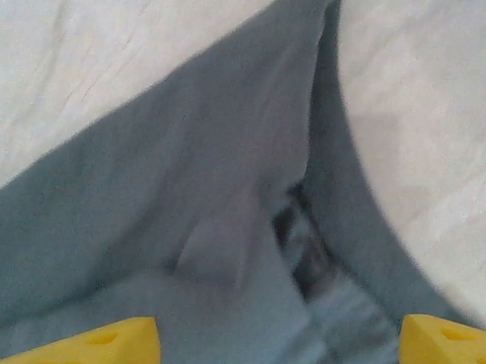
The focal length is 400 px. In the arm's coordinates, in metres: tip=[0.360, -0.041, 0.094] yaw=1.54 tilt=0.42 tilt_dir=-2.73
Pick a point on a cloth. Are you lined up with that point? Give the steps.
Cloth: at (212, 210)
Spot straight below the gripper: (311, 255)
Error right in the picture ≈ -0.046 m
Error up in the picture ≈ 0.018 m
Picture right, in the arm's axes = (cos(yaw), sin(yaw)) = (cos(1.54), sin(1.54)) = (0.031, 1.000)
Picture up, in the arm's axes = (-sin(yaw), cos(yaw)) = (-1.000, 0.031)
Move = error right × picture right + error up × picture up = -0.046 × (0.031, 1.000) + 0.018 × (-1.000, 0.031) = (-0.019, -0.045) m
Target = tip + move = (0.360, -0.041) + (-0.019, -0.045) = (0.341, -0.086) m
Distance to move = √((-0.019)² + (-0.045)²) = 0.049 m
Lined up (within 0.02 m)? 0.049 ≥ 0.02, so no
